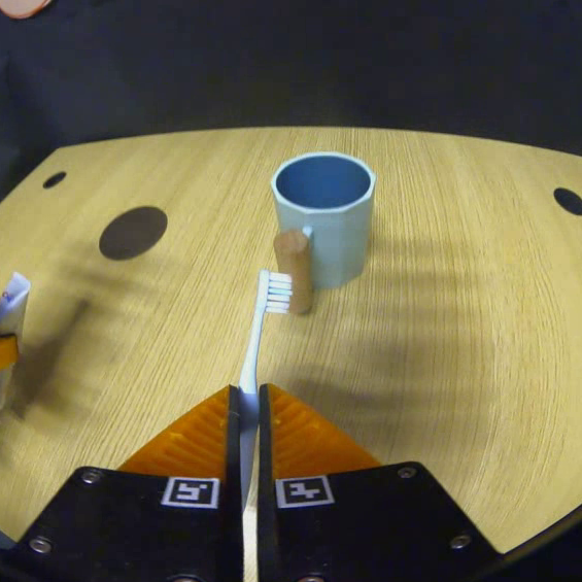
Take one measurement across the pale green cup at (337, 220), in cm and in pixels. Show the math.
Actual size ≈ 6.9 cm
Endpoints: (278, 220), (371, 220)
Size in pixels = 371 - 278 = 93 px
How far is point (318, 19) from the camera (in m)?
0.310
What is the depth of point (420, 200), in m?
0.346
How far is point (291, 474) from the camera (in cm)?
7.2
